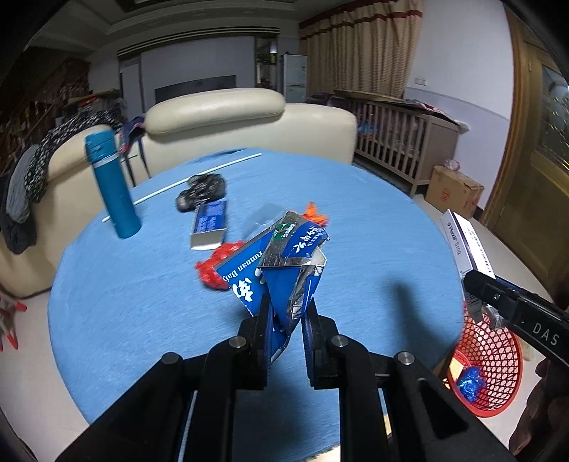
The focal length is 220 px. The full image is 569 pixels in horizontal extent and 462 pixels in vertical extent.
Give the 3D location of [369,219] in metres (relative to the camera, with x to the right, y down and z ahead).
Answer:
(0.169, -0.048, 0.409)

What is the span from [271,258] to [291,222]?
0.03m

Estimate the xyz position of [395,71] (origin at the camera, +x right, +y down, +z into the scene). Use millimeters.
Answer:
(1457, -2242, 1897)

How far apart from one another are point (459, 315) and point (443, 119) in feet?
6.48

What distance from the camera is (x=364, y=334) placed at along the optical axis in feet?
0.74

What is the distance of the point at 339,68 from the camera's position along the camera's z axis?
8.819 feet

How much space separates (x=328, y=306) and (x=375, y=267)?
0.340 feet

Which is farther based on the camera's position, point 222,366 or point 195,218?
point 195,218

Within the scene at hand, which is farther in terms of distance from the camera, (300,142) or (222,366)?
(300,142)

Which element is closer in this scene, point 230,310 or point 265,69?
point 230,310

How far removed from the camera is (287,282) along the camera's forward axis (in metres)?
0.11

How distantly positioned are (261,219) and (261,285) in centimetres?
28.6

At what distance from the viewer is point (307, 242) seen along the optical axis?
11.6 cm

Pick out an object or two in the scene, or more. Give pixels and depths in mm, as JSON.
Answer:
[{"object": "thin white rod", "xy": [177, 183], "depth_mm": 560}, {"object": "torn blue foil packet", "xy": [281, 263], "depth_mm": 116}, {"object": "teal flask", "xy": [112, 185], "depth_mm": 312}, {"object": "blue round table", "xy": [142, 284], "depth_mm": 287}, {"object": "cream sofa", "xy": [221, 117], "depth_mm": 669}]

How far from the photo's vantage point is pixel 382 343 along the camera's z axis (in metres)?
0.21

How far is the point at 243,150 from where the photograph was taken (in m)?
0.77

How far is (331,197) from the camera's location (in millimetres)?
478

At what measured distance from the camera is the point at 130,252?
345mm
